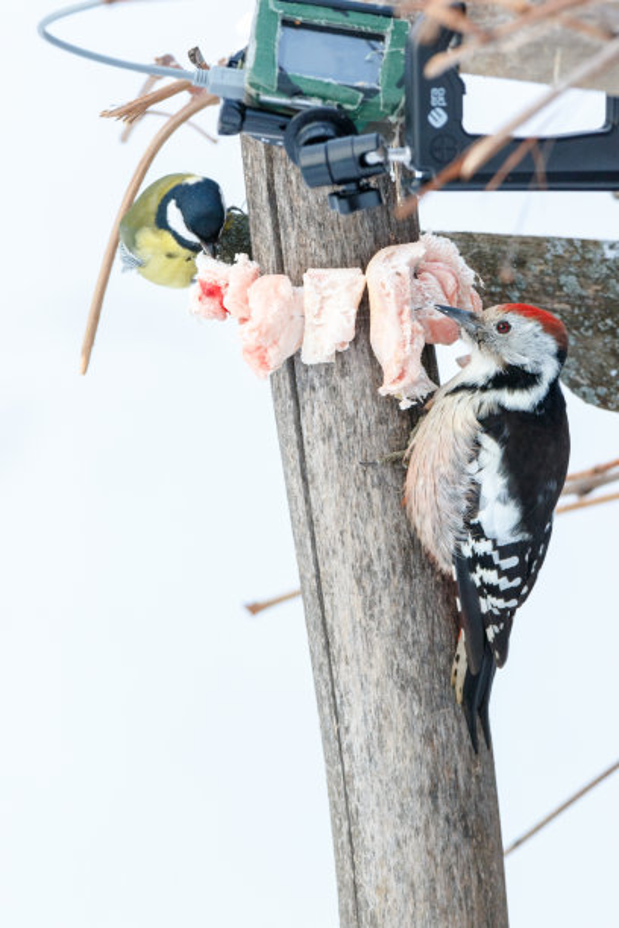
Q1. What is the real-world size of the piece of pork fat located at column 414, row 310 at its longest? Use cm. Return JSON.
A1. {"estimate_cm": 7.2}

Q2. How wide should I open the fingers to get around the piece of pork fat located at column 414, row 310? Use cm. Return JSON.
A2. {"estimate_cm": 4.5}

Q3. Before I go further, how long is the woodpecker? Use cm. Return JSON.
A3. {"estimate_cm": 19.9}

